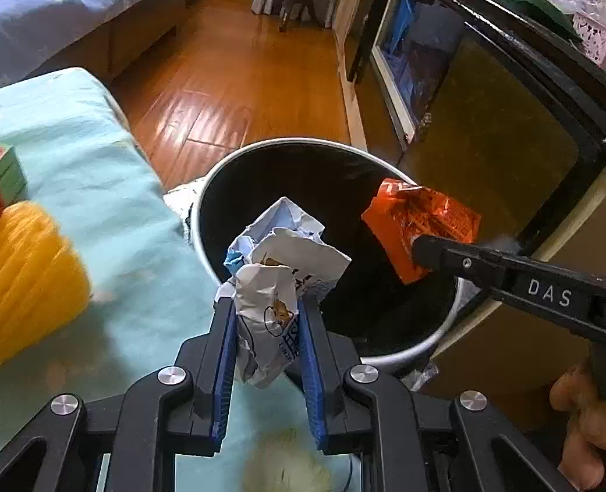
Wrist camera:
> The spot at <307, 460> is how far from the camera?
About 13.1 cm from the camera.
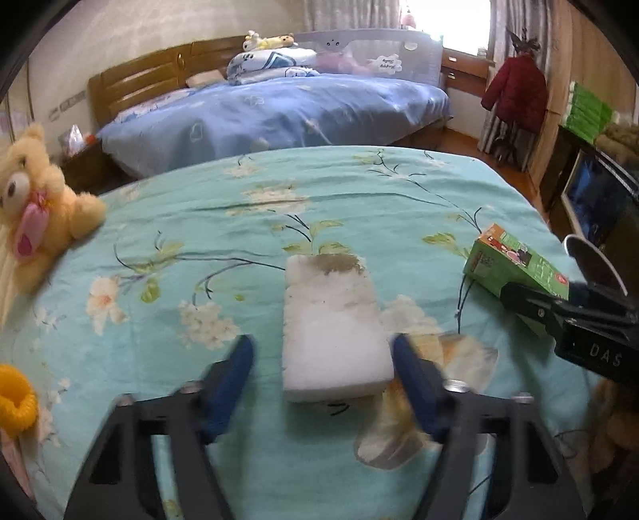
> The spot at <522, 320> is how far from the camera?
About 13.6 cm from the camera.
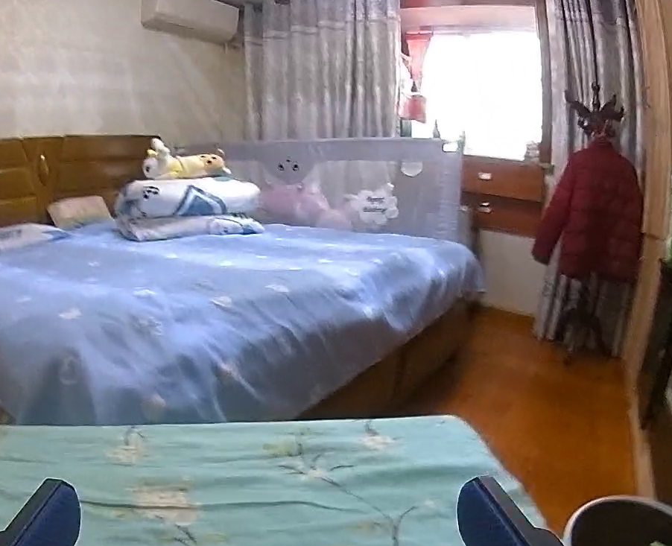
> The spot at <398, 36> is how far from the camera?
About 265.4 cm from the camera.
